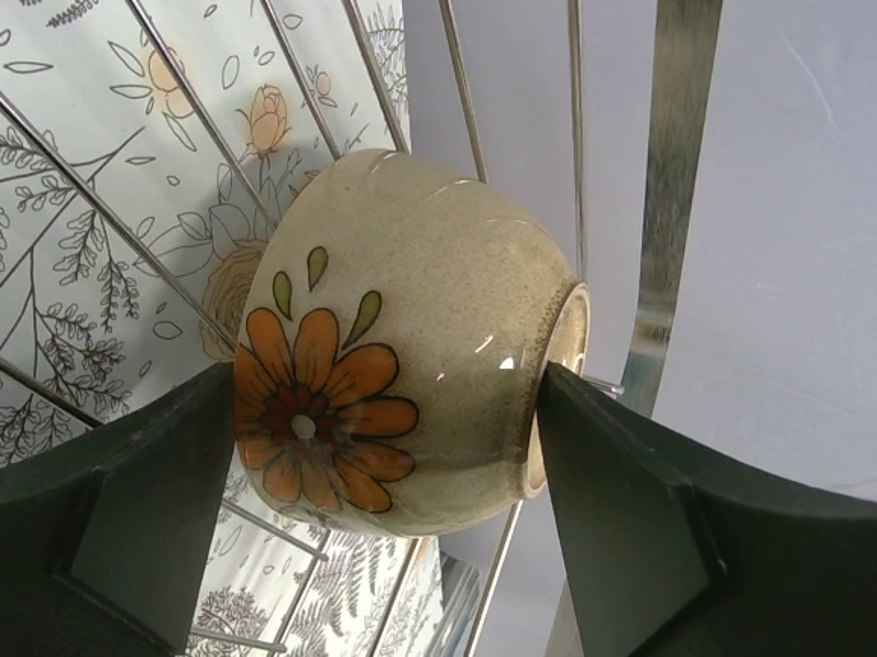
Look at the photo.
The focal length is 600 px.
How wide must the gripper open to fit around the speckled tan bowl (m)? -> approx. 0.067 m
